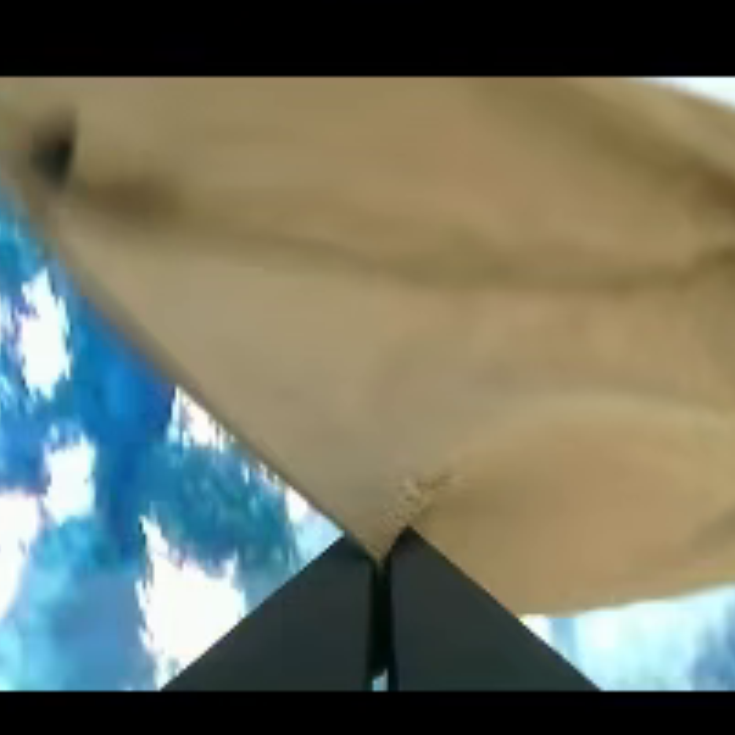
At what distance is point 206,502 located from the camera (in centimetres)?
34.0

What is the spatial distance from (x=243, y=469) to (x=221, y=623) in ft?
0.198

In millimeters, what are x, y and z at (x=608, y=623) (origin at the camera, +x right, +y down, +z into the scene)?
(123, 130, 444)

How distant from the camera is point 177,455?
33.6cm

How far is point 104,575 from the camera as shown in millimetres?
314

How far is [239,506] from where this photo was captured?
0.347 meters

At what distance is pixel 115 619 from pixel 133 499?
4.4cm

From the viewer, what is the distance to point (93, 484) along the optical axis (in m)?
0.317

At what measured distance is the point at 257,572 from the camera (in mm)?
346

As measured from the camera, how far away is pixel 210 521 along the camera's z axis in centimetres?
33.9

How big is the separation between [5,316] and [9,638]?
111 millimetres

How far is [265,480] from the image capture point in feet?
1.167

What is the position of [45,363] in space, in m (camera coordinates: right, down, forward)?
(-0.115, -0.001, 0.313)

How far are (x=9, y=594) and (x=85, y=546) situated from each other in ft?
0.098

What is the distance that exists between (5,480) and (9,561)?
28 mm

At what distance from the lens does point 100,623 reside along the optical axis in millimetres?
311

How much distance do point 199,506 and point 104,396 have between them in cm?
5.6

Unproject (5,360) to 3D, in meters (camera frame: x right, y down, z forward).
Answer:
(-0.127, -0.003, 0.306)
